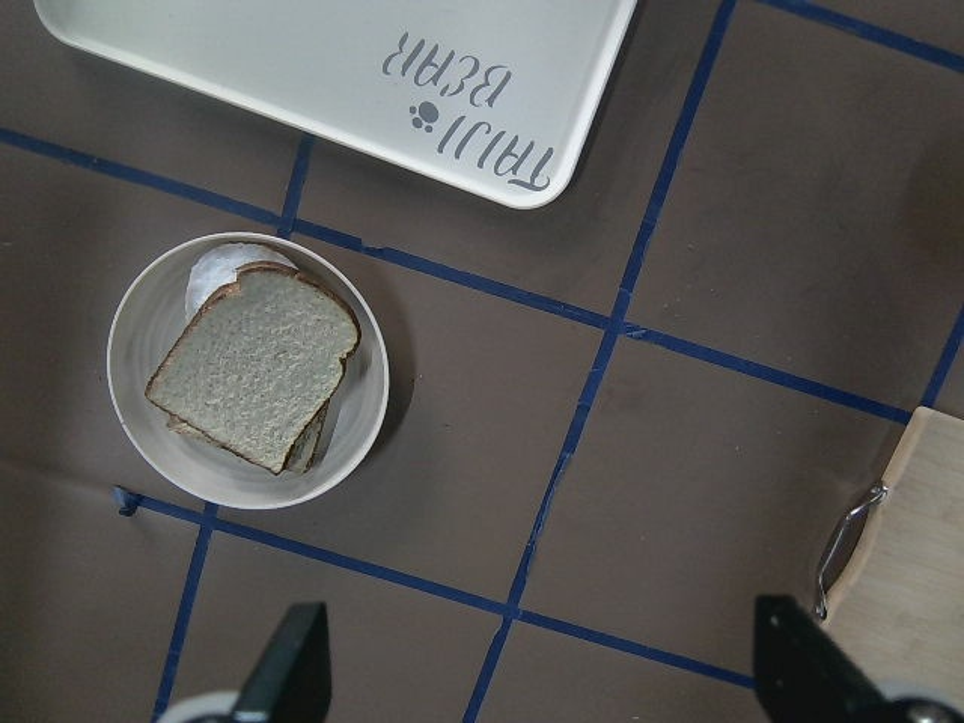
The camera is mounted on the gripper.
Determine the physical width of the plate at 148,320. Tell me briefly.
7.8 in, roughly.
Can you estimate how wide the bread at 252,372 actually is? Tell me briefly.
Best guess: 4.0 in.
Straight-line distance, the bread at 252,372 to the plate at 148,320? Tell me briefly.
roughly 3.7 in
